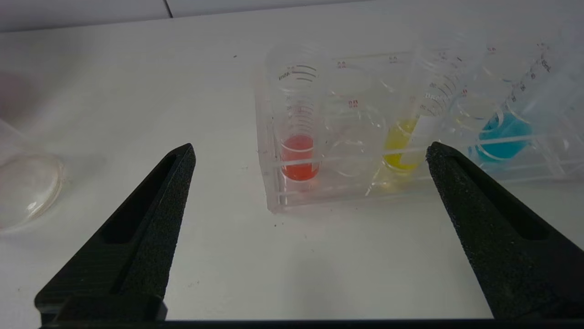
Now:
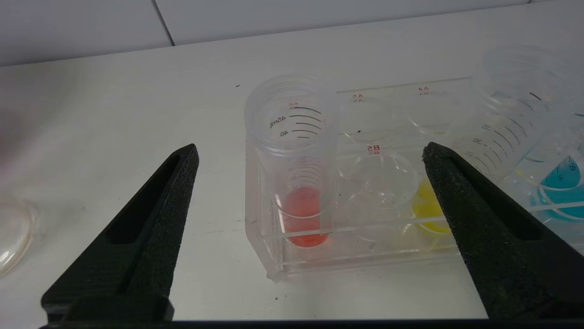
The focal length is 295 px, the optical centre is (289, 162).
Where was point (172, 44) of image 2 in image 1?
[171, 16]
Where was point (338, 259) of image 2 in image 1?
[324, 194]
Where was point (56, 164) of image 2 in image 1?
[73, 123]
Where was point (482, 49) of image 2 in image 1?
[449, 25]
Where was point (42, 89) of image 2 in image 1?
[48, 56]
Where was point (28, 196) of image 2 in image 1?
[52, 150]
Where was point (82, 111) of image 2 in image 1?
[91, 76]
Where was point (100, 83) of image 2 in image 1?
[104, 51]
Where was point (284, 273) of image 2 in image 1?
[281, 205]
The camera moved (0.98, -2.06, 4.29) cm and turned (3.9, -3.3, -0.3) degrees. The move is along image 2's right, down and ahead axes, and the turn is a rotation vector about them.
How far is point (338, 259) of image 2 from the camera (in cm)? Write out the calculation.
Match in image 1: (324, 194)
Lens distortion: small
Without the rotation = (324, 194) rotated by (-3.9, 3.3, 0.3) degrees = (342, 215)
Disparity in y = 215 - 259 = -44 px
Pixels from centre = 215 - 162 = 53 px
Depth = (focal length * move down - pixels from centre * move ahead) / disparity = (295 * (-2.06) - 53 * 4.29) / (-44) = (-607.7 - 227.37) / (-44) = -835.07 / (-44) = 19.0 cm
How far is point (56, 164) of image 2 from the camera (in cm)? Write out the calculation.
Match in image 1: (73, 123)
Lens distortion: small
Without the rotation = (73, 123) rotated by (-3.9, 3.3, 0.3) degrees = (100, 143)
Disparity in x = 100 - 56 = 44 px
Pixels from centre = 100 - 289 = -189 px
Depth = (focal length * move right - pixels from centre * move ahead) / disparity = (295 * 0.98 - (-189) * 4.29) / 44 = (289.1 - (-810.81)) / 44 = 1099.91 / 44 = 25.0 cm
